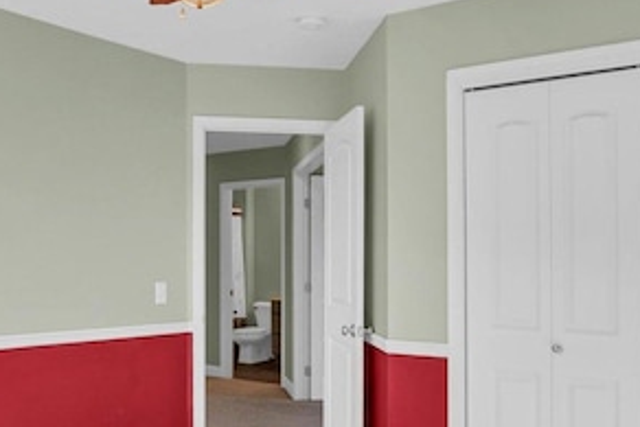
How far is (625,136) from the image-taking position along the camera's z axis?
9.43 feet

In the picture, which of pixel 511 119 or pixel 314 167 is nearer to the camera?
pixel 511 119

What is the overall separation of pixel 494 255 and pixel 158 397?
2043mm

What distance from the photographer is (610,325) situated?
2.87 m

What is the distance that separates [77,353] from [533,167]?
2373 mm

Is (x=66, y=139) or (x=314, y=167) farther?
(x=314, y=167)

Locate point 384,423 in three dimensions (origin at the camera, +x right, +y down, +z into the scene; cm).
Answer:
(31, 100, 342)

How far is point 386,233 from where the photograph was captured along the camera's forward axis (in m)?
3.41

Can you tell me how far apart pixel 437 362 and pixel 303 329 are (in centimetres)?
335

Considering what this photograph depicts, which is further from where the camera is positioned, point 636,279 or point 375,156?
point 375,156

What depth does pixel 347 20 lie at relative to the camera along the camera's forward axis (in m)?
3.53

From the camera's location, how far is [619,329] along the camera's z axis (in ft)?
9.35

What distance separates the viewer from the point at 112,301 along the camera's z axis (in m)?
3.85

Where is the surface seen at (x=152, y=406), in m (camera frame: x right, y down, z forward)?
(-0.93, 1.07, 3.96)

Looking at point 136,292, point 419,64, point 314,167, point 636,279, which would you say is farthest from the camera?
point 314,167

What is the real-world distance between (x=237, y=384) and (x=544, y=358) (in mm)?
4699

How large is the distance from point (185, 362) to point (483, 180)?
2.04 metres

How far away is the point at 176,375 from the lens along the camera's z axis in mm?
4103

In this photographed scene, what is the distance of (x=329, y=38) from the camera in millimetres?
3798

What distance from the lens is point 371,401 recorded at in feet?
12.1

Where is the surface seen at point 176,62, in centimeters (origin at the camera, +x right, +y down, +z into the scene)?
(-82, -85, 421)

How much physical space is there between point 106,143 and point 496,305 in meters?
2.17

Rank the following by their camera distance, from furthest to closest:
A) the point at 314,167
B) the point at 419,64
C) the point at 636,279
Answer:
the point at 314,167, the point at 419,64, the point at 636,279
